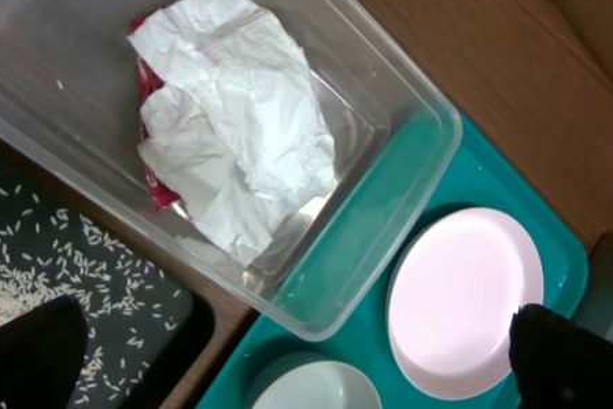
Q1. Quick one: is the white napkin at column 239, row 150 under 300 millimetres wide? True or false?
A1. True

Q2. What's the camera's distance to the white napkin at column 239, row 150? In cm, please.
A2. 30.6 centimetres

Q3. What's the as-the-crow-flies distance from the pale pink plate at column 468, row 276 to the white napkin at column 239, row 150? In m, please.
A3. 0.279 metres

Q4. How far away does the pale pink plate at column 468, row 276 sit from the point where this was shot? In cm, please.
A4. 44.4 centimetres

